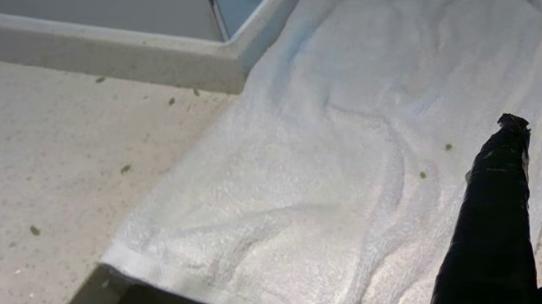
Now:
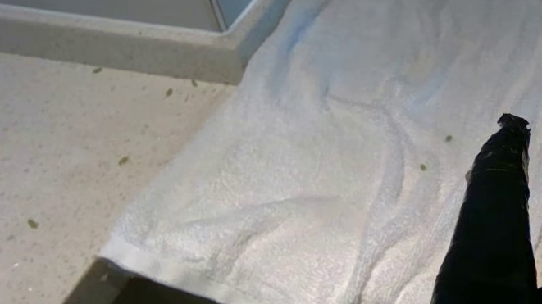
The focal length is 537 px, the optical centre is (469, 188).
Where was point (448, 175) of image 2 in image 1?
[448, 183]
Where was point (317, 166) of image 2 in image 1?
[318, 174]
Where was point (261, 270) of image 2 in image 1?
[262, 277]
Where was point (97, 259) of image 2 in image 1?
[98, 265]
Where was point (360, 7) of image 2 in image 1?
[360, 18]
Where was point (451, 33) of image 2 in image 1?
[450, 43]
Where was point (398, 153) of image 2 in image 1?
[398, 161]
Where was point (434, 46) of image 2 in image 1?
[434, 56]
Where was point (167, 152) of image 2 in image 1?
[169, 159]
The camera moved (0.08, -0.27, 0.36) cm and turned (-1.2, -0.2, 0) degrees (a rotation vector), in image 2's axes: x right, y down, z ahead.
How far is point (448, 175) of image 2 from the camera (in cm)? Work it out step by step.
Match in image 1: (448, 183)
Lens distortion: small
Corrected for the turn = (448, 183) rotated by (1.2, 0.2, 0) degrees = (450, 172)
Disparity in y = 172 - 175 = -3 px, too small to triangulate
Depth by eye ≈ 40.0 cm
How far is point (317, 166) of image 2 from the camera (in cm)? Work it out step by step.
Match in image 1: (318, 174)
Lens distortion: small
Corrected for the turn = (318, 174) rotated by (1.2, 0.2, 0) degrees = (320, 163)
Disparity in x = 320 - 317 = 3 px, too small to triangulate
Depth by eye ≈ 40.1 cm
